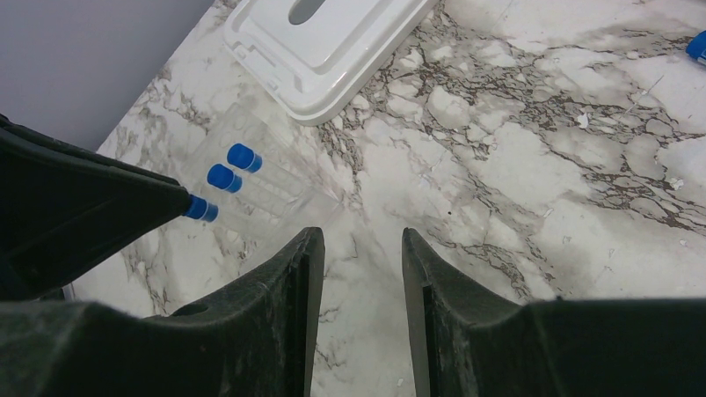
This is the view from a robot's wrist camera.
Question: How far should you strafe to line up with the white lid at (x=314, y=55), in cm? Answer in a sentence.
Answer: The sideways correction needed to align the end effector with the white lid at (x=314, y=55) is 4.5 cm left.

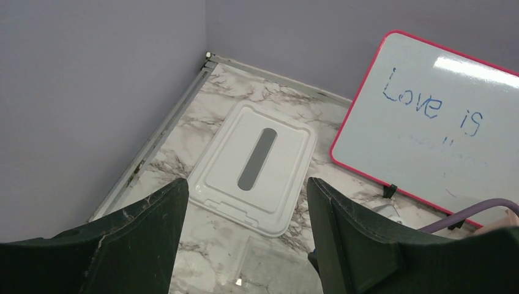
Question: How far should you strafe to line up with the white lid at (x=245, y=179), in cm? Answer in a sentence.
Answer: The sideways correction needed to align the end effector with the white lid at (x=245, y=179) is 2.4 cm left.

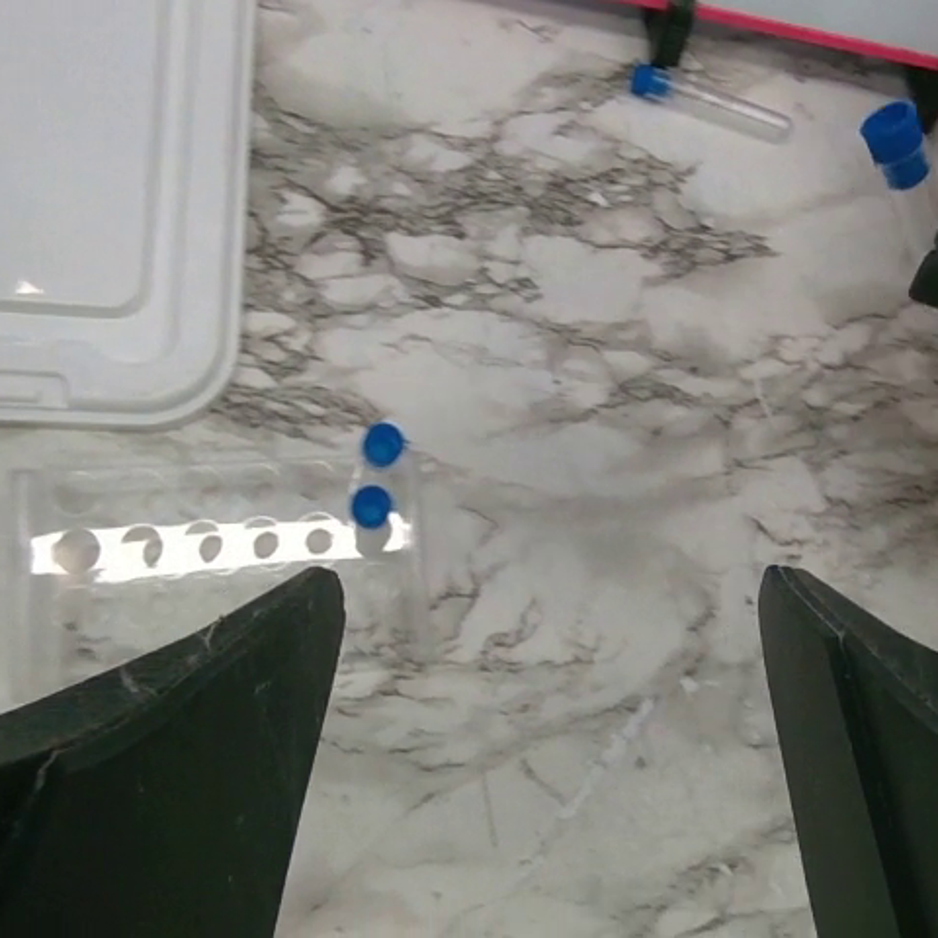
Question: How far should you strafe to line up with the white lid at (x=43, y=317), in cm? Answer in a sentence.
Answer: The sideways correction needed to align the end effector with the white lid at (x=43, y=317) is 19.0 cm left.

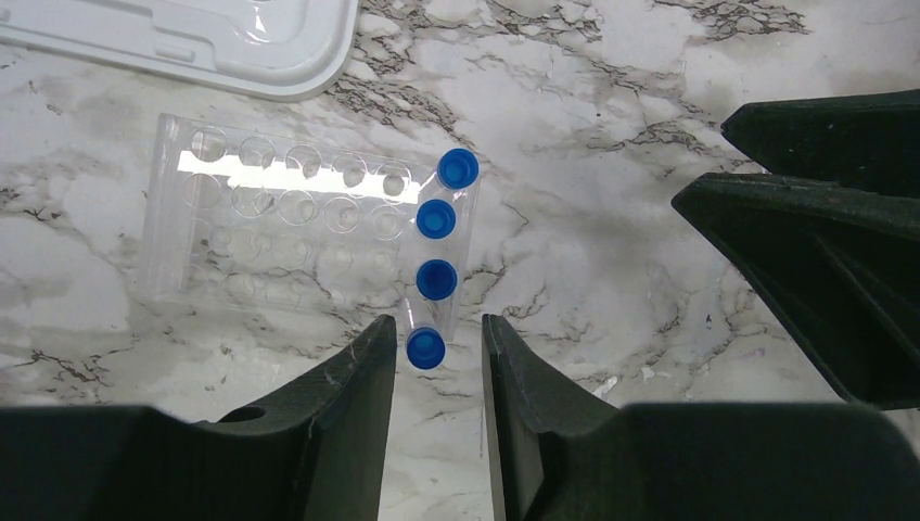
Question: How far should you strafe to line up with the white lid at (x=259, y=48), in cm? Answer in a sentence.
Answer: The sideways correction needed to align the end effector with the white lid at (x=259, y=48) is 8.3 cm left.

